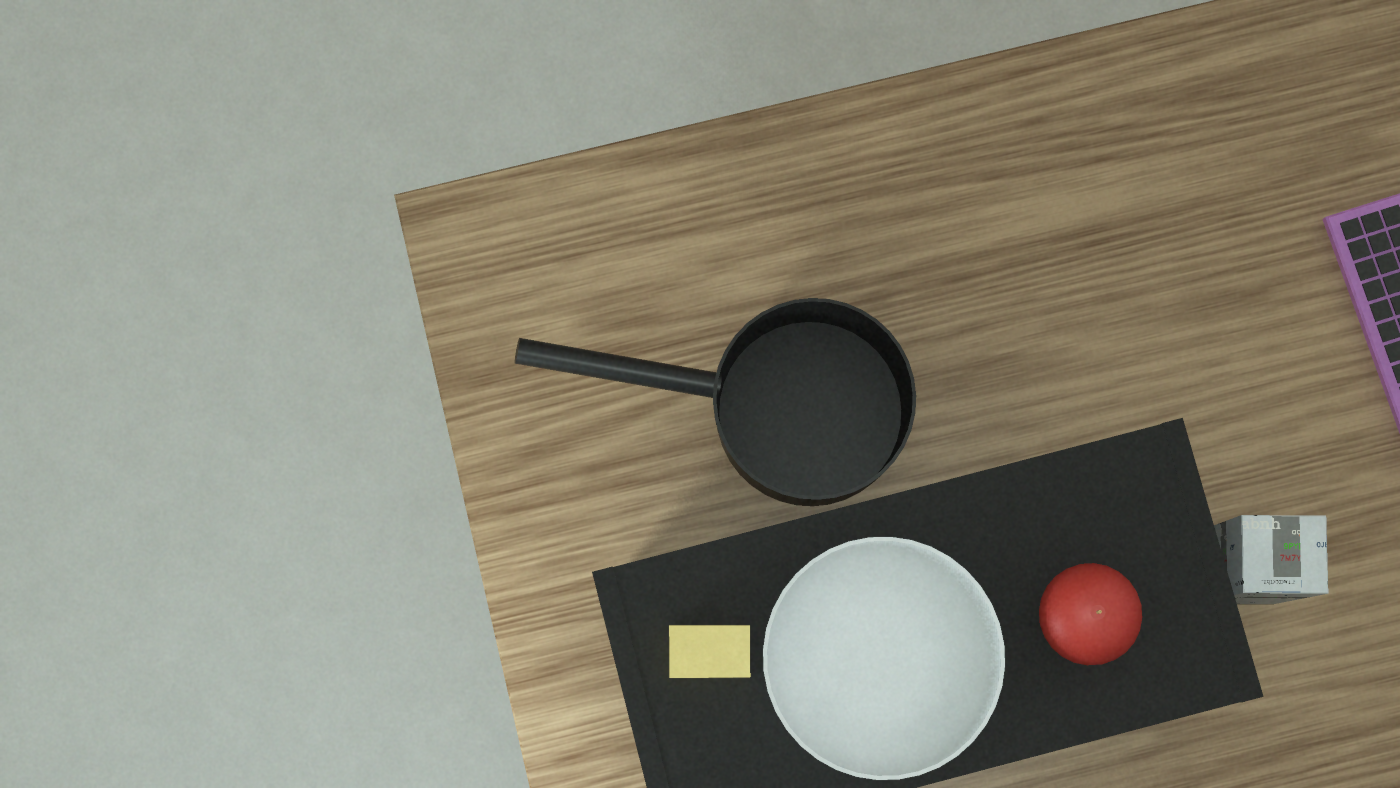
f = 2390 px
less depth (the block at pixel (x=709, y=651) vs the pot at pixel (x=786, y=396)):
The block
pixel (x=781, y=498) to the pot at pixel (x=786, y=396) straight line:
0.10 metres
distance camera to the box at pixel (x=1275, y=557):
1.88 metres
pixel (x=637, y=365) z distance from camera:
1.99 metres
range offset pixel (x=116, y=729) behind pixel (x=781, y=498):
0.64 metres
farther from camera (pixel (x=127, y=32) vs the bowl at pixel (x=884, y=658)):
Pixel (x=127, y=32)
